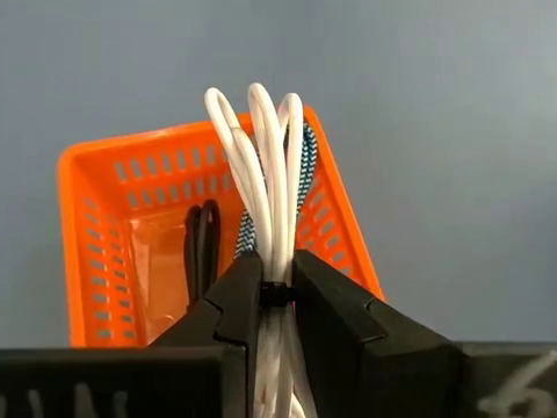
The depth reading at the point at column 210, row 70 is 234 mm.
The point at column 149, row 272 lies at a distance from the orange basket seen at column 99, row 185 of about 49 mm.
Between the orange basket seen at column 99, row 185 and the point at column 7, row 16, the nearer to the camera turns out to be the orange basket seen at column 99, row 185.
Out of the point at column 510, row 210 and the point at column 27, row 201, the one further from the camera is the point at column 510, row 210.
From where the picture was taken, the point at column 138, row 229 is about 186 mm away.
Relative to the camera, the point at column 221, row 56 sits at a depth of 240 mm.
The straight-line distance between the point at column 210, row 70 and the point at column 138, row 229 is 112 mm.
